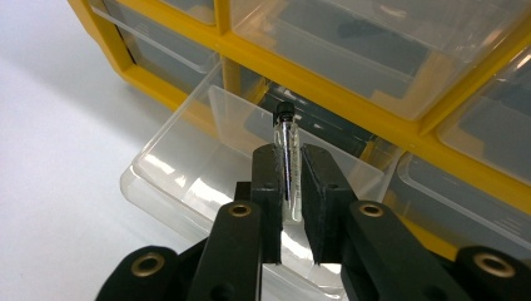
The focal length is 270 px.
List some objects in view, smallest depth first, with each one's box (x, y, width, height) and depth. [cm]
1. clear plastic drawer: [438, 49, 93, 137], 11.1 cm
2. clear plastic drawer: [232, 0, 298, 120], 11.2 cm
3. yellow drawer cabinet: [69, 0, 462, 216], 11.5 cm
4. clear plastic drawer: [384, 154, 147, 106], 16.8 cm
5. clear plastic drawer: [90, 0, 129, 74], 17.7 cm
6. clear plastic drawer: [121, 66, 279, 234], 24.4 cm

